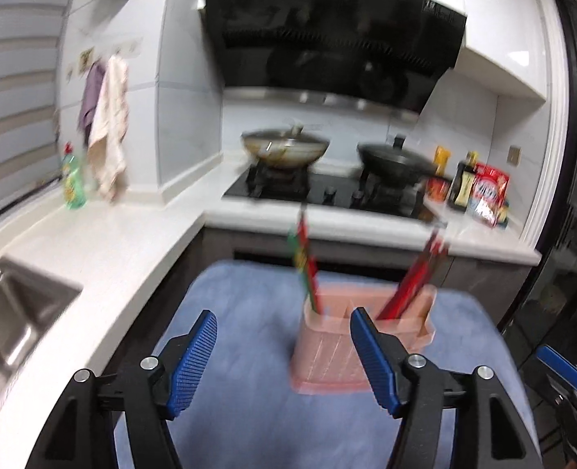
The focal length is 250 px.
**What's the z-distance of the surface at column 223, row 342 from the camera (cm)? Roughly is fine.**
37 centimetres

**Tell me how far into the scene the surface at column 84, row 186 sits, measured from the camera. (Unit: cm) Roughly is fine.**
65 centimetres

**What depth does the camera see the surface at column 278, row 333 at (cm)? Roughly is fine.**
40 centimetres

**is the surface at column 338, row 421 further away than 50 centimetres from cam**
No

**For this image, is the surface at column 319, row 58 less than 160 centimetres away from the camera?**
Yes

